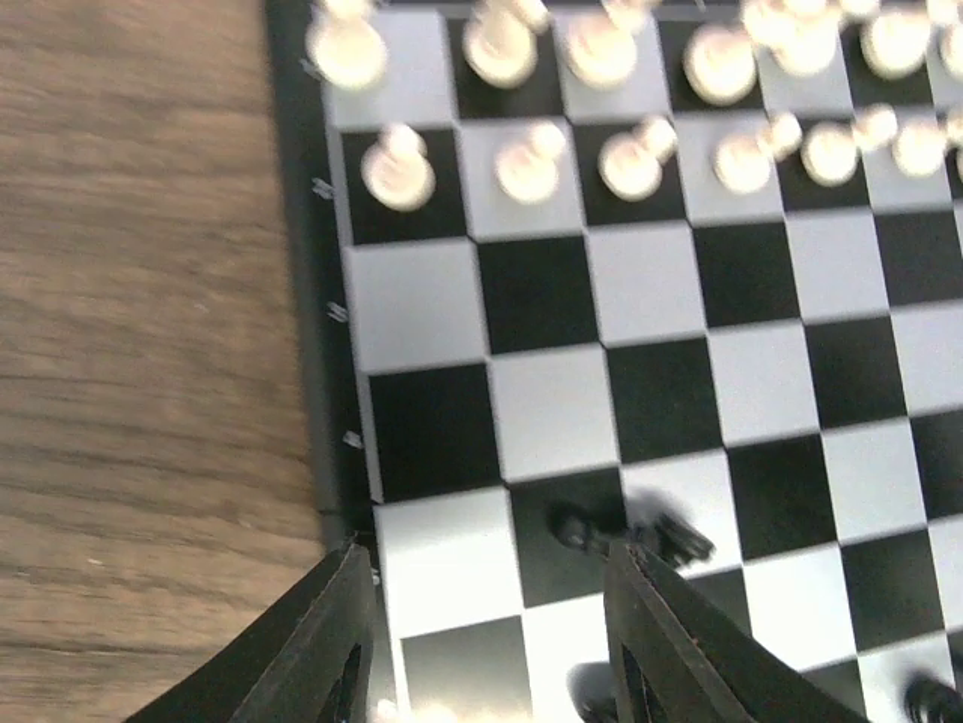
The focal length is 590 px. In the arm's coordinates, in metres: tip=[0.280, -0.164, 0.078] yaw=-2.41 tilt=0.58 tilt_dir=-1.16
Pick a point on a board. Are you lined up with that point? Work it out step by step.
Board: pixel (703, 353)
Where the gripper would land: (447, 530)
Offset right in the picture ≈ 0.072 m
Offset up in the picture ≈ 0.046 m
Picture right, in the arm's axes = (cos(yaw), sin(yaw)) = (cos(-2.41), sin(-2.41)) = (-0.744, -0.668)
Picture up, in the arm's axes = (-sin(yaw), cos(yaw)) = (0.668, -0.744)
Move = offset right · picture right + offset up · picture up = 0.072 · (-0.744, -0.668) + 0.046 · (0.668, -0.744) = (-0.023, -0.082) m
New position = tip + move = (0.280, -0.164) + (-0.023, -0.082) = (0.257, -0.246) m
Distance to move = √((-0.023)² + (-0.082)²) = 0.085 m
Lined up (within 0.02 m)? 0.085 ≥ 0.02, so no
